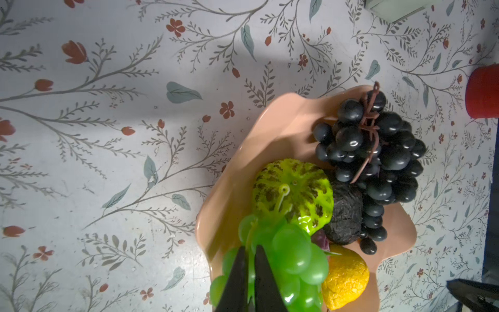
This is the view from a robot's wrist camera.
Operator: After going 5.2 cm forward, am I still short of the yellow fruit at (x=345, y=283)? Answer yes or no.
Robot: No.
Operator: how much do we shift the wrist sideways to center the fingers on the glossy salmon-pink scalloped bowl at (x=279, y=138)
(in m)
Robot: Right: 0.027 m.
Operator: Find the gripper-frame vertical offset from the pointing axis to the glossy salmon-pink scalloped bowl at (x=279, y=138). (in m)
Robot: Up: 0.032 m.
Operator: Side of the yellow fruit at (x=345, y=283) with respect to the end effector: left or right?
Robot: Right.
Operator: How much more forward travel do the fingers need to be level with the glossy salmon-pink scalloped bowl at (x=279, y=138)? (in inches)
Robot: 3.1 in.
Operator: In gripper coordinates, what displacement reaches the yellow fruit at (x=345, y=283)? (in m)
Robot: Right: 0.096 m, down: 0.096 m and forward: 0.039 m.
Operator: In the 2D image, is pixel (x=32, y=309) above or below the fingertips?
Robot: Below.
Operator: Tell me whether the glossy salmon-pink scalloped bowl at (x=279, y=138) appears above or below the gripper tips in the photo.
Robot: Above.
